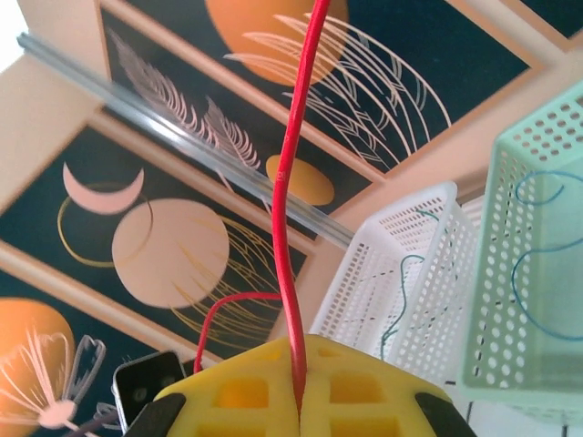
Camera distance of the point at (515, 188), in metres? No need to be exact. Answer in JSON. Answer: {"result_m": 0.43}
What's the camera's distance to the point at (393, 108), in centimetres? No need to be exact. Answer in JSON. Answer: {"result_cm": 56}
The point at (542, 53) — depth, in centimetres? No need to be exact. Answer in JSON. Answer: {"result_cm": 40}
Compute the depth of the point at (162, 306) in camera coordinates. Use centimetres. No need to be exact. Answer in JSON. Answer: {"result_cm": 76}
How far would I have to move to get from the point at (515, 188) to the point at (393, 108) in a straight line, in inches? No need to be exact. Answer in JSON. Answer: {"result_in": 9}
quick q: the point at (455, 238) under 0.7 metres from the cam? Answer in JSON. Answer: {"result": true}
